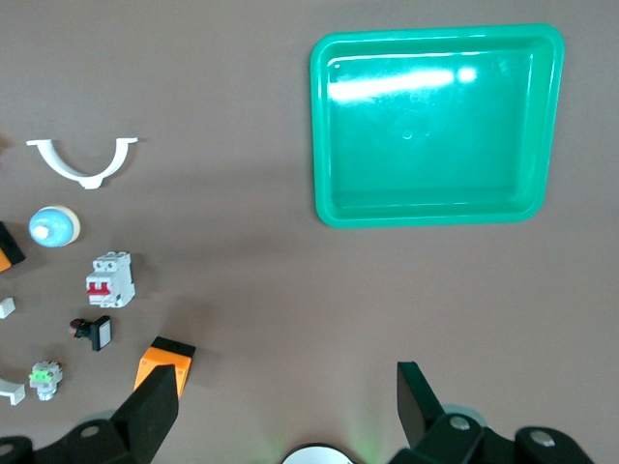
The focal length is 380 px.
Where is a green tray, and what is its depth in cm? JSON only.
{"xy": [432, 120], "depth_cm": 53.5}
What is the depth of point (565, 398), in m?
0.67
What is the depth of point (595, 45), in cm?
50.6
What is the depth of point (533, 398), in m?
0.67
